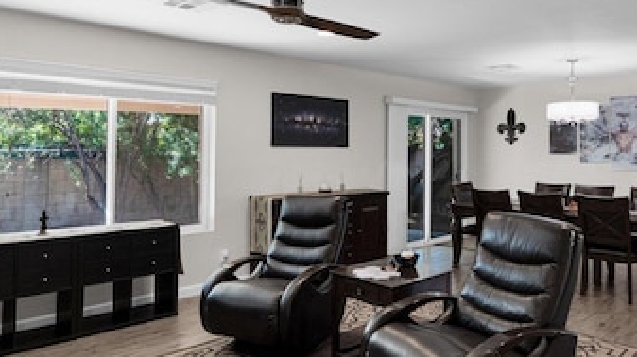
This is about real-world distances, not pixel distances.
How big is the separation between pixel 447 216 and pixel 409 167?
122 cm

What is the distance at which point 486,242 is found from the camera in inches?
122

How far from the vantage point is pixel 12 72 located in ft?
14.2

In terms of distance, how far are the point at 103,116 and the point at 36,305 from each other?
1597 mm

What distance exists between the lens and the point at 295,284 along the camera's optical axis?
3542 mm

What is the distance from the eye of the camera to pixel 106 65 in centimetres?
472

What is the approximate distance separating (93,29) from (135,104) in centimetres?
75

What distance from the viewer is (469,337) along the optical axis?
9.25 ft

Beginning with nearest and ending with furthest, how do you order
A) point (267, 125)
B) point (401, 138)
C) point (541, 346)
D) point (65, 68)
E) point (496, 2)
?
1. point (541, 346)
2. point (496, 2)
3. point (65, 68)
4. point (267, 125)
5. point (401, 138)

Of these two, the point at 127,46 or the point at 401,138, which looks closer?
the point at 127,46

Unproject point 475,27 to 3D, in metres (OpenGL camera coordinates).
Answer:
(1.31, 1.26, -4.25)

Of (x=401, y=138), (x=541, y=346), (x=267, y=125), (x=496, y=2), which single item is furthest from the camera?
(x=401, y=138)

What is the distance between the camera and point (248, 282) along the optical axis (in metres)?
3.86

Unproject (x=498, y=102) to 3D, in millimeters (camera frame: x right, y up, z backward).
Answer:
(2878, 1211, -8223)

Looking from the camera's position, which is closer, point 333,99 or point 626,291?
point 626,291

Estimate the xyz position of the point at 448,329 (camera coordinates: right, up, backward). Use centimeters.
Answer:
(72, -81, -293)

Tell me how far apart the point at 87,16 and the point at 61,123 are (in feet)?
3.17

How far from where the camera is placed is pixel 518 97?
7949mm

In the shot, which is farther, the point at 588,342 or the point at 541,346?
the point at 588,342

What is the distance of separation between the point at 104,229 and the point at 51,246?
46 cm

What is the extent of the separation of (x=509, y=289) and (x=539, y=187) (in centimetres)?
450

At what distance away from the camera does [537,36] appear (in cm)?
453

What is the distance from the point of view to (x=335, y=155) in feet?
21.7
